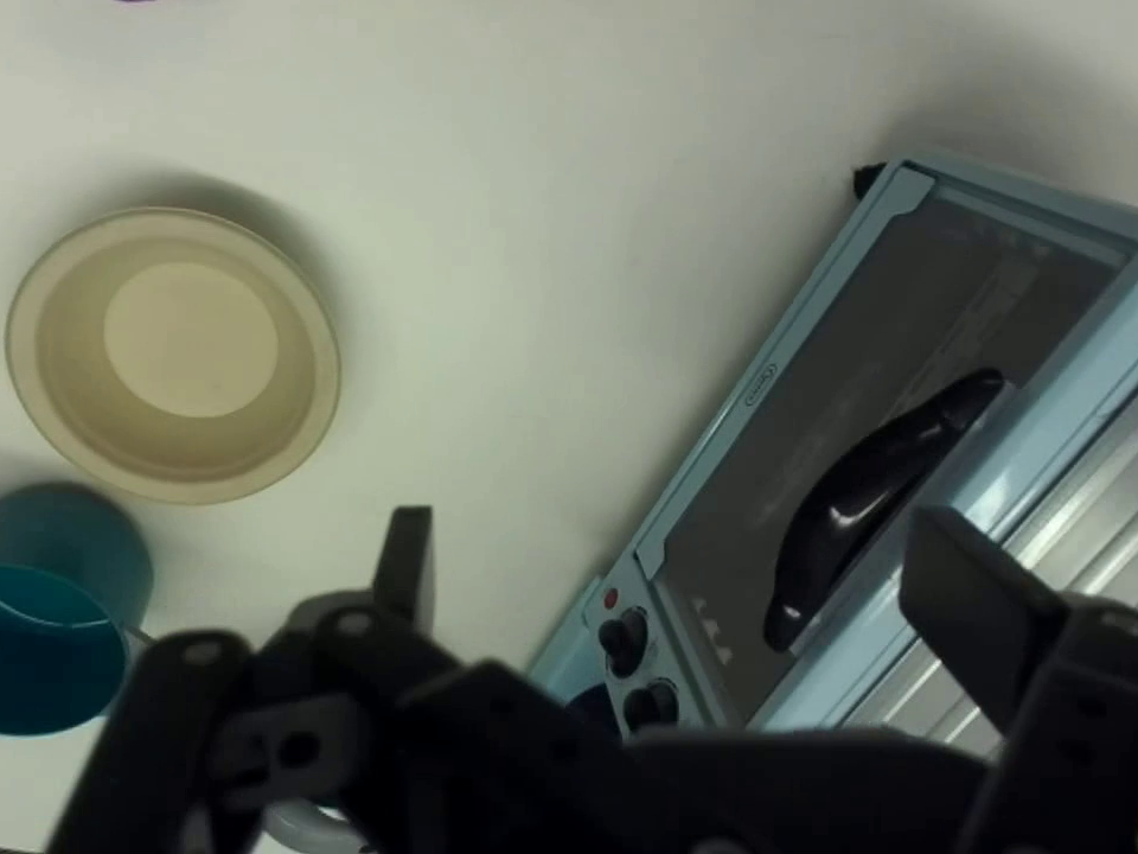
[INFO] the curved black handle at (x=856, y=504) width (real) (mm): 29
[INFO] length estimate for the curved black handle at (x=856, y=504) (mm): 112
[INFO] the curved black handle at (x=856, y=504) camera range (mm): 327
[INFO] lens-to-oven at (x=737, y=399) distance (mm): 474
